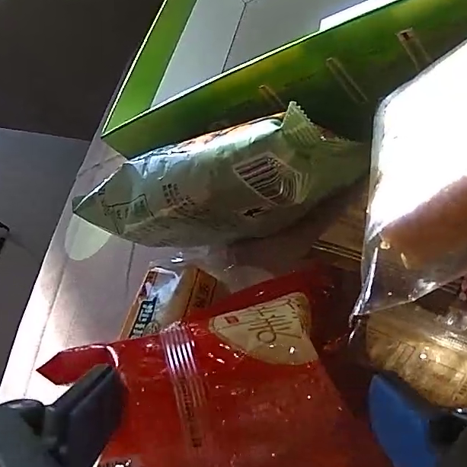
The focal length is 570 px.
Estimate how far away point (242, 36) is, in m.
0.421
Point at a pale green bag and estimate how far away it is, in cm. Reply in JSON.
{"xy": [210, 187], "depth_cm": 22.5}
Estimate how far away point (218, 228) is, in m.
0.251
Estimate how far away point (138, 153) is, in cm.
31.9
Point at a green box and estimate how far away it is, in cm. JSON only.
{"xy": [317, 72], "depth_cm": 24.0}
